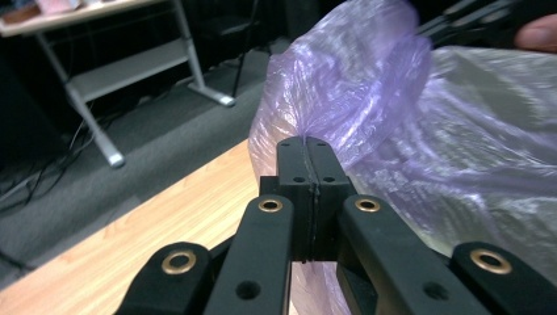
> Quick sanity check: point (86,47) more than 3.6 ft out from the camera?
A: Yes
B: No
A
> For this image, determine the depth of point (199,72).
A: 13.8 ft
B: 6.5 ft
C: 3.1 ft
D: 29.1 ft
B
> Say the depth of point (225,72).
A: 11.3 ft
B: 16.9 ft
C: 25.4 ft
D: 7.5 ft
D
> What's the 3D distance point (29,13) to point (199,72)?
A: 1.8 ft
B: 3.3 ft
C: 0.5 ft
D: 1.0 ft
B
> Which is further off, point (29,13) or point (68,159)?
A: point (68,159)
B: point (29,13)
A
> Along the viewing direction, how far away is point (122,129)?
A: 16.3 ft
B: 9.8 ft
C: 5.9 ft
C
